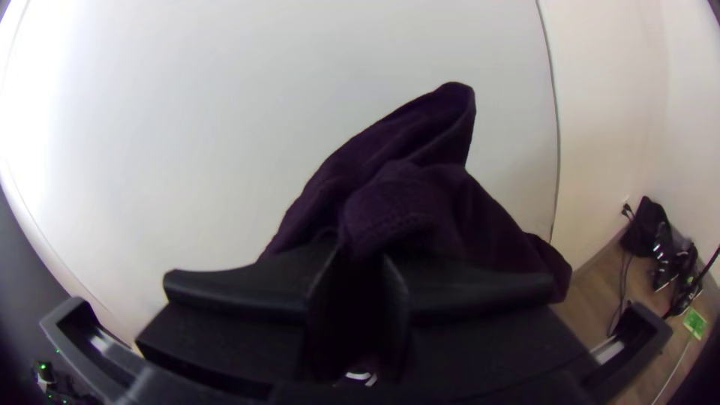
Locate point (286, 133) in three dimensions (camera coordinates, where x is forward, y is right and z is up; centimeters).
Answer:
(38.3, -11.3, 6.0)

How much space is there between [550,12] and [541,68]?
12.1cm

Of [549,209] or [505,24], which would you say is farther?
[549,209]

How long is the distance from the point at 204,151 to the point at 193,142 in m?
0.026

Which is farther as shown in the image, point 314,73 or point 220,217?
point 220,217

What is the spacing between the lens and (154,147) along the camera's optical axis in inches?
13.99

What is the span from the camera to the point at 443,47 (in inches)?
13.57

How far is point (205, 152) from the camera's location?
37.7cm

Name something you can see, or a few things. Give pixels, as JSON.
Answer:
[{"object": "dark shirt", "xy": [443, 203]}]

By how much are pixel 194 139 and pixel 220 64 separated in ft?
0.438

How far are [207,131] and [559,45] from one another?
0.664 meters

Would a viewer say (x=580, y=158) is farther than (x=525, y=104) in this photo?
Yes

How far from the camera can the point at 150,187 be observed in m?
0.390

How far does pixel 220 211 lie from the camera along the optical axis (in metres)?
0.435

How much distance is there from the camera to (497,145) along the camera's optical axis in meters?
0.437

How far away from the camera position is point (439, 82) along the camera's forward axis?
371mm

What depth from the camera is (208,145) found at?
371 millimetres

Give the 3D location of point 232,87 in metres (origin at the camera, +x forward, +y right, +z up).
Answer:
(0.336, -0.190, 0.126)
